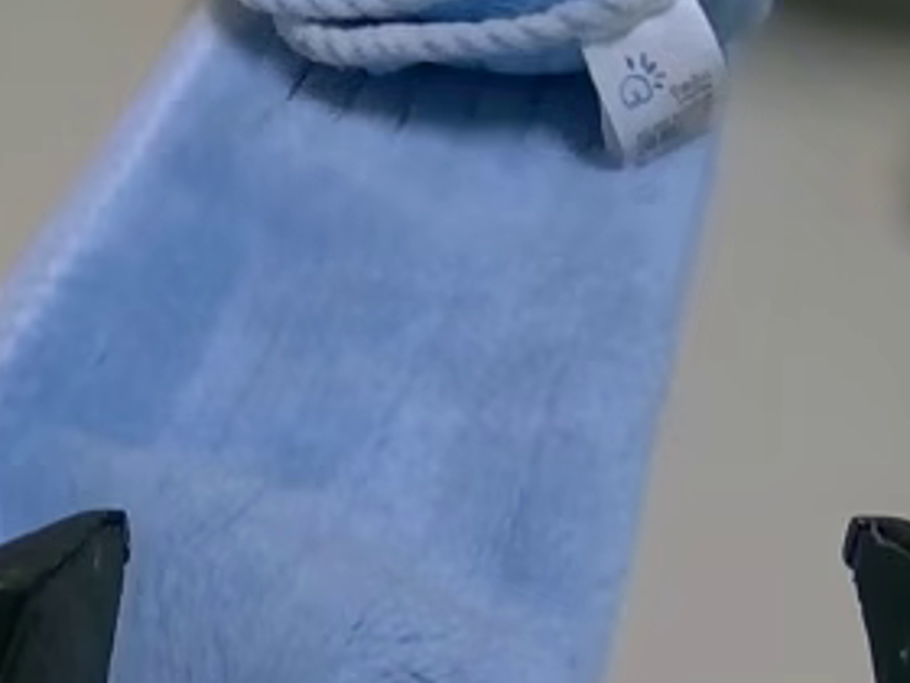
Question: If the camera pans left, does the white tag at <661, 73> leave the frame later or earlier than whatever is at the centre right now?
Answer: Earlier.

Question: To slip past the white tag at <661, 73> without contact, should the gripper travel along the left or right part of the frame?
Answer: Left.

